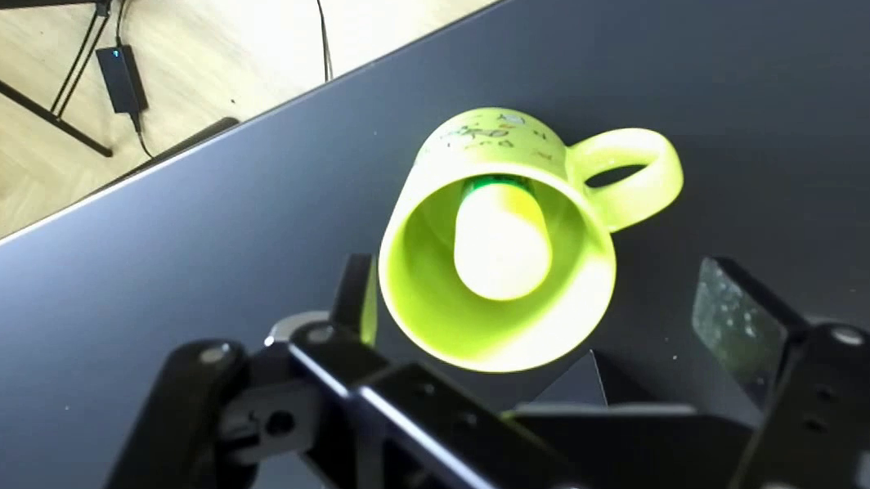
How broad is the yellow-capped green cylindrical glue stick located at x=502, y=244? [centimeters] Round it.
About 3 cm.

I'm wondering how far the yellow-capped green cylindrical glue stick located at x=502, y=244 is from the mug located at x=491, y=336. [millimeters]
Somewhere around 65 mm.

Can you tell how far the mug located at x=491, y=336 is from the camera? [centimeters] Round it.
24 cm, roughly.

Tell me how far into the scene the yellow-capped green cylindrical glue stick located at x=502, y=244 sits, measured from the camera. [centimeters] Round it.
About 19 cm.

